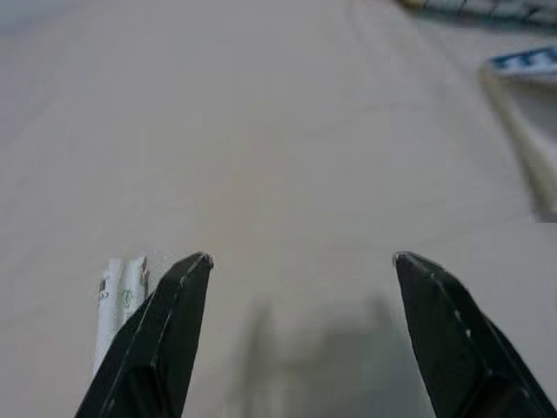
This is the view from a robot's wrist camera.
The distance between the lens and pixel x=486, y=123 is 24.5 cm.
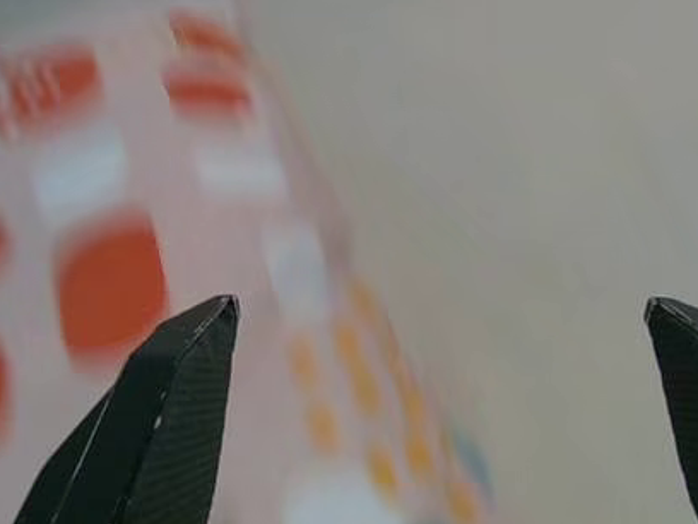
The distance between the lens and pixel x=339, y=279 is 28.7 cm.
